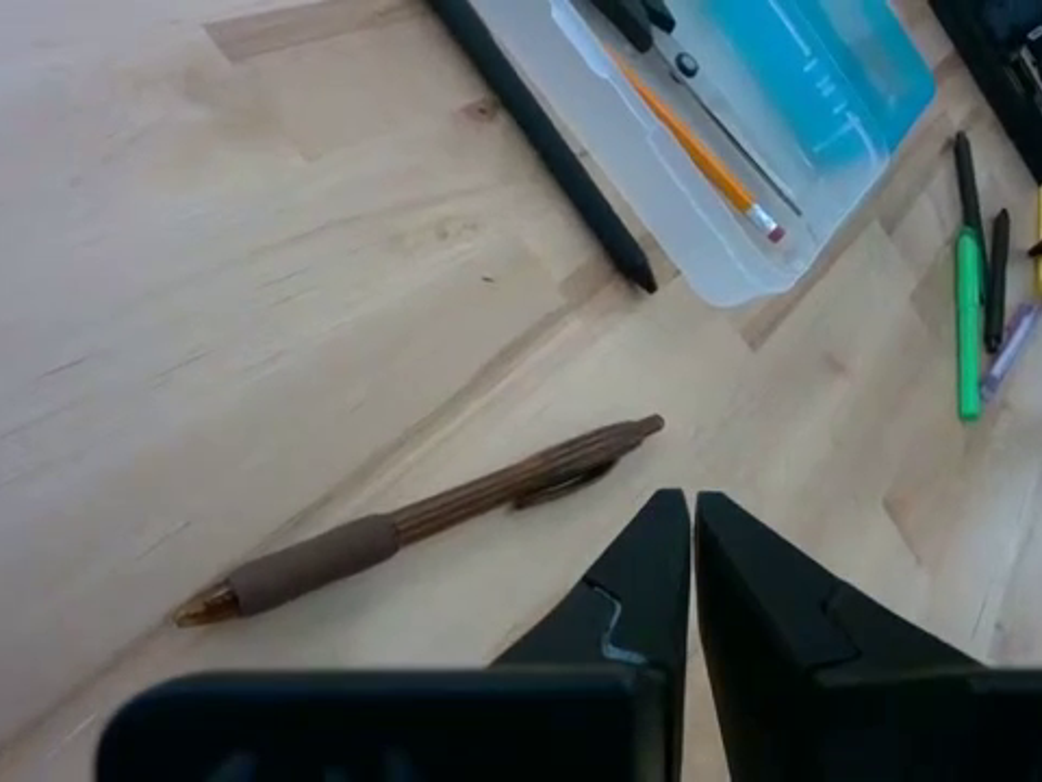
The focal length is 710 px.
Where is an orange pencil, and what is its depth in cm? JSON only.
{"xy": [713, 157], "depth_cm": 30.6}
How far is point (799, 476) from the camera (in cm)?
27.9
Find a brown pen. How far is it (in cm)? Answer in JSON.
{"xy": [422, 528], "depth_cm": 17.3}
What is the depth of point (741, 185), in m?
0.313
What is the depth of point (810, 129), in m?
0.345
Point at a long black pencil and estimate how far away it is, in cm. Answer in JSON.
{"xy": [539, 144], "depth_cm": 24.5}
